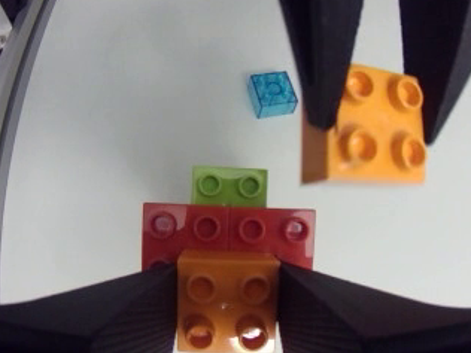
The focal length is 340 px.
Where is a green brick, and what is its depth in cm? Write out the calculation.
Location: (224, 185)
Opposite edges: (193, 185), (266, 188)
Span in pixels = √((266 − 193)² + (188 − 185)²) = 73 px
Real span ≈ 3.1 cm
Distance from the camera = focal length × real span / span in pixels = 340 × 3.1 / 73 = 14.4 cm
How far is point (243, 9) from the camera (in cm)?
31.5
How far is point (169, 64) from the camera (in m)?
0.283
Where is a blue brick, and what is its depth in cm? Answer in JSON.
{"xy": [273, 99], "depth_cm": 25.7}
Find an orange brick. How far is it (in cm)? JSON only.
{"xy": [370, 151], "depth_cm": 7.9}
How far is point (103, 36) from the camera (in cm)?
29.0
